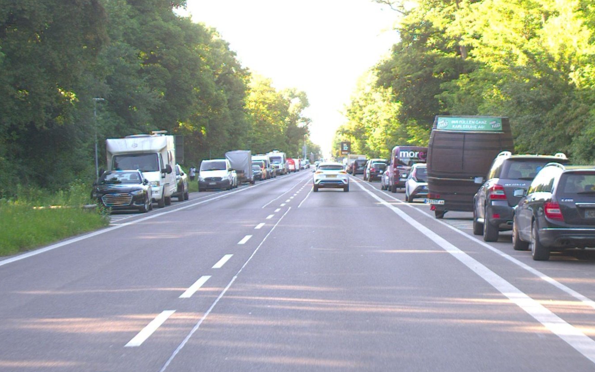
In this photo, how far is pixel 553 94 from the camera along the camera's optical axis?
66.6 metres

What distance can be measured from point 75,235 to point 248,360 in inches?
810

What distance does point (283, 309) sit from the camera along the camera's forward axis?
1545 centimetres

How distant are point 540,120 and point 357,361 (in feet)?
185

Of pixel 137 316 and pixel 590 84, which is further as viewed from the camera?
pixel 590 84

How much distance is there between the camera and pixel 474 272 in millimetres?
20345

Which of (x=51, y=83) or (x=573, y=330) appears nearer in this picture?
(x=573, y=330)

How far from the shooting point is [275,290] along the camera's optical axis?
17.7m

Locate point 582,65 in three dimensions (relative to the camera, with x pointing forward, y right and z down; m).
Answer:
(67.71, 12.68, -5.34)

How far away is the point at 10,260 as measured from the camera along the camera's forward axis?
80.4ft

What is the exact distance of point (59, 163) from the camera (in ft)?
242

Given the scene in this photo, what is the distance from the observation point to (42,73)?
162 ft

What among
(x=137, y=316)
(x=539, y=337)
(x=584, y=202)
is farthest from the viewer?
(x=584, y=202)

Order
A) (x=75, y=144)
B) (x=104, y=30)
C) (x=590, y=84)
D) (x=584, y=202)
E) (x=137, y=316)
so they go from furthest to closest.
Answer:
(x=75, y=144) → (x=590, y=84) → (x=104, y=30) → (x=584, y=202) → (x=137, y=316)

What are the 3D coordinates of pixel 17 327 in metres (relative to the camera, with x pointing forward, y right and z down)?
(14.26, -2.61, 1.31)

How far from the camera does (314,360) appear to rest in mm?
11670

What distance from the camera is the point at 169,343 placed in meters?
12.6

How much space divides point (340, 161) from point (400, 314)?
62.2m

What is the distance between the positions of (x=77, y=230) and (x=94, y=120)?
4072cm

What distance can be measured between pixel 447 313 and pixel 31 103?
120 feet

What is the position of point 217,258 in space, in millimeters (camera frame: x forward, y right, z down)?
(23360, -1225, 1099)

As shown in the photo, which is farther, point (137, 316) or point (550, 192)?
point (550, 192)

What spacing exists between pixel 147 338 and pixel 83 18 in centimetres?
3841
